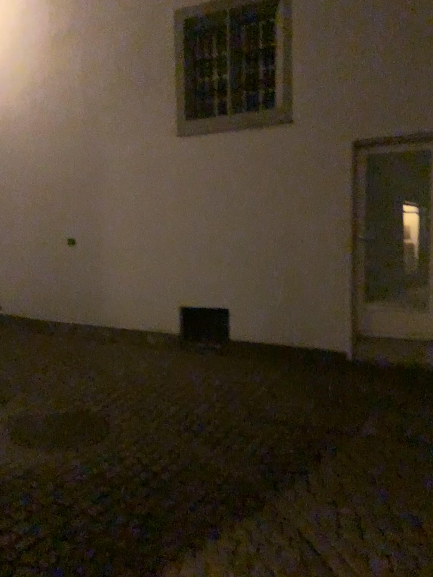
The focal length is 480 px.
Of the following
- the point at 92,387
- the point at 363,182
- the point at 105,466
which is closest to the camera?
the point at 105,466

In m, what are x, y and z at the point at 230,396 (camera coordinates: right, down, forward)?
(0.12, 0.96, 4.03)

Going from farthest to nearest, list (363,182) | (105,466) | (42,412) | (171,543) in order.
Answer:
1. (363,182)
2. (42,412)
3. (105,466)
4. (171,543)

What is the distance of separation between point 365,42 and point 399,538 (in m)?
3.93

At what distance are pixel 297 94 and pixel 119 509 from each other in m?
3.86

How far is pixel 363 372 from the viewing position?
441 cm

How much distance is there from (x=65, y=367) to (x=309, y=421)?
2512 mm

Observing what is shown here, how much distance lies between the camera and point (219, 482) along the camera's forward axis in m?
2.79

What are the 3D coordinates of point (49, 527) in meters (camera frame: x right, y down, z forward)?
(-0.80, 1.18, 2.31)

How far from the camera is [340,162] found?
447 cm

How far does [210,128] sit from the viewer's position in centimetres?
495

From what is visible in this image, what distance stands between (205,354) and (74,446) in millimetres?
1944

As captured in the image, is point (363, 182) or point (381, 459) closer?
point (381, 459)

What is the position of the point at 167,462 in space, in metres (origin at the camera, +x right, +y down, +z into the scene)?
(-0.31, 1.14, 3.05)

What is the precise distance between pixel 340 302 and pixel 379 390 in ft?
3.02

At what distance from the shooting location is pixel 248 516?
2461mm

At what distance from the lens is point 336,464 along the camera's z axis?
2.98 metres

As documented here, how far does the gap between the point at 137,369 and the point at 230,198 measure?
1.96m

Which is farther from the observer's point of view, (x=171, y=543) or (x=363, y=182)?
(x=363, y=182)

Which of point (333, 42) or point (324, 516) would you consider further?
point (333, 42)

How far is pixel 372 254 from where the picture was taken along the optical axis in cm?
467

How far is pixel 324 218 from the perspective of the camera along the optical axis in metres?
4.59

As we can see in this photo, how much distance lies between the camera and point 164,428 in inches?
140
